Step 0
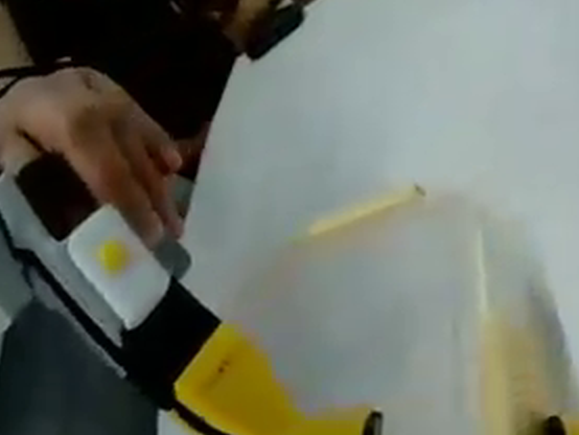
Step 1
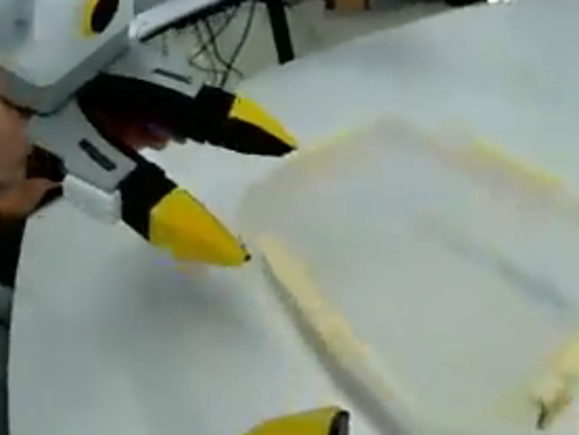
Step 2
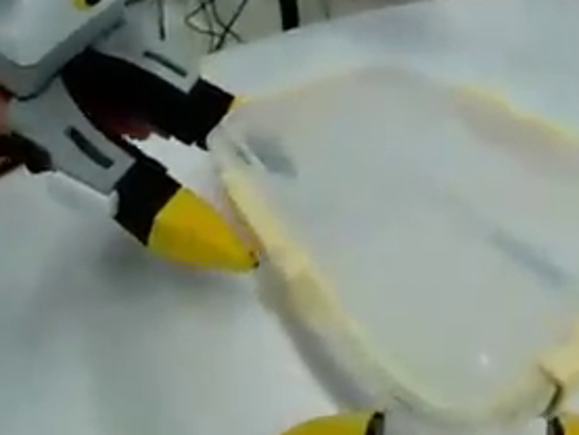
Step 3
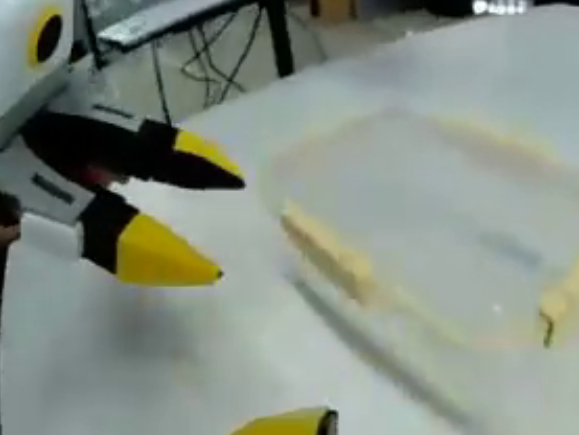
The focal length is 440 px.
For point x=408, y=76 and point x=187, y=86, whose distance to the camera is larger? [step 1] Comparing how far point x=408, y=76 and point x=187, y=86 are from the camera, the farther is point x=408, y=76.
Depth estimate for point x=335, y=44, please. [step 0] Point x=335, y=44 appears at a camera distance of 443 millimeters.
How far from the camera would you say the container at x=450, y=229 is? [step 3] In camera coordinates, the container at x=450, y=229 has a depth of 268 millimeters.
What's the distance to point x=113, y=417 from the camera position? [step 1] The range from the camera to point x=113, y=417 is 226 millimeters.
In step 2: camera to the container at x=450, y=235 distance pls From where the picture was taken, the container at x=450, y=235 is about 197 millimeters away.
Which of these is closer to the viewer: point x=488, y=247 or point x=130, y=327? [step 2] For point x=488, y=247 versus point x=130, y=327, closer to the camera is point x=488, y=247.
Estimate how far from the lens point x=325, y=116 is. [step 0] Point x=325, y=116 has a depth from the camera of 377 millimeters.
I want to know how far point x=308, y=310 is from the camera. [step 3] The distance from the camera to point x=308, y=310 is 246 millimeters.
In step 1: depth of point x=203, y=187 Seen from the camera, point x=203, y=187 lies at a depth of 410 millimeters.
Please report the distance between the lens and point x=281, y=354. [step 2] The scene depth at point x=281, y=354 is 180 millimeters.
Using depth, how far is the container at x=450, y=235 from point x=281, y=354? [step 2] In the real scene, the container at x=450, y=235 and point x=281, y=354 are separated by 95 millimeters, point to point.
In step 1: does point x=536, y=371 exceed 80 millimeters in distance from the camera yes
